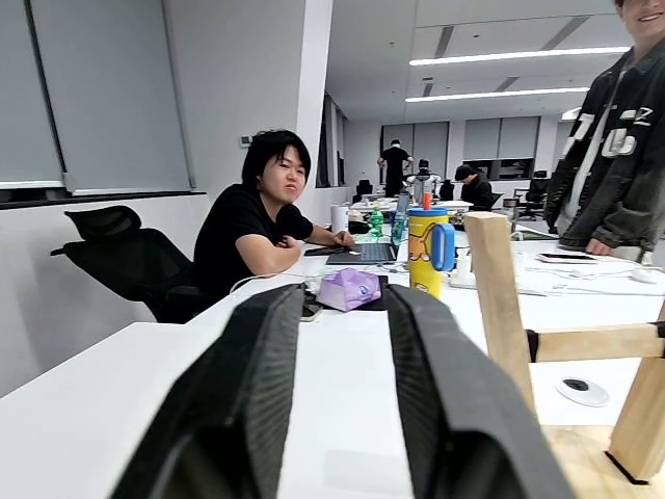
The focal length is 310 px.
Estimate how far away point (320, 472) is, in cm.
29.6
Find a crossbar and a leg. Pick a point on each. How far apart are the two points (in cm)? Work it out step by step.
Crossbar: at (597, 342), depth ≈ 23.7 cm
Leg: at (500, 300), depth ≈ 22.6 cm
Gap in the image plane ≈ 8.6 cm
Depth gap = 23.7 − 22.6 = 1.1 cm
Distance = √(gap in the image plane² + depth gap²) = √(8.6² + 1.1²) = 8.7 cm
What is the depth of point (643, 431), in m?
0.24
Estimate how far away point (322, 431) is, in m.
0.34
